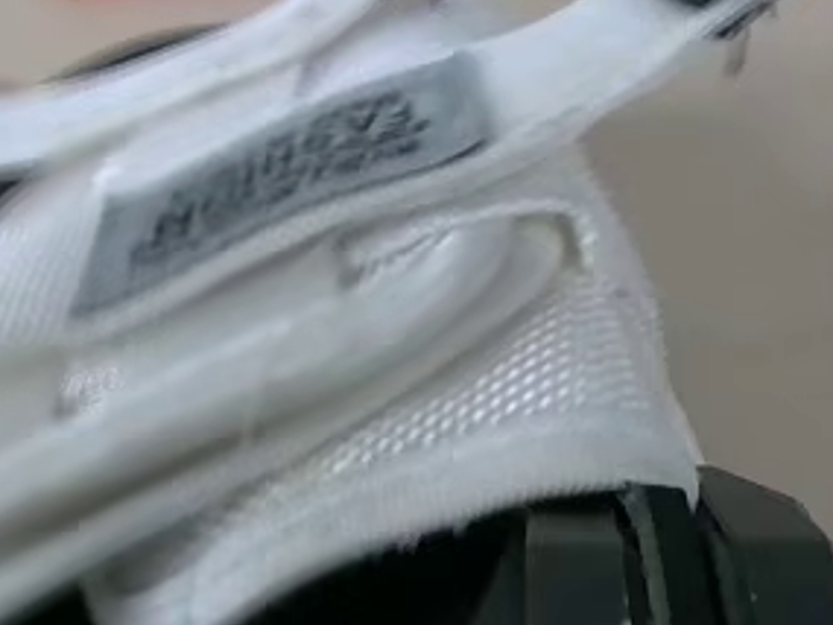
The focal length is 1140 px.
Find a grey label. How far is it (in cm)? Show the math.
Pixel: (401, 127)
Endpoints: (89, 258), (481, 91)
Size in the image = √((481 - 89)² + (258 - 91)²) = 426 px
Actual size ≈ 4.1 cm
Distance = focal length · actual size / size in the image = 1140 · 4.1 / 426 = 11.0 cm
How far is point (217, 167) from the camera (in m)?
0.112
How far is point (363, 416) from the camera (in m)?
0.097
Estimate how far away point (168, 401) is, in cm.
9.7
